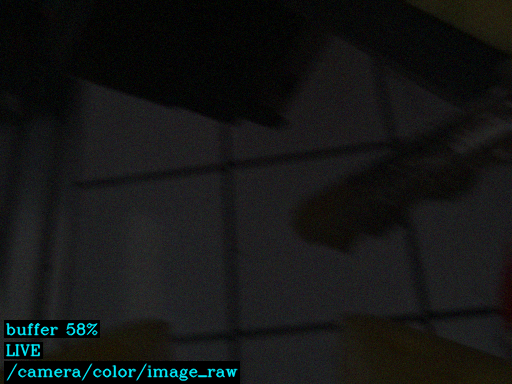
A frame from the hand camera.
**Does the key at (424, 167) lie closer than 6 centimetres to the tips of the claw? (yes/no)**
Yes.

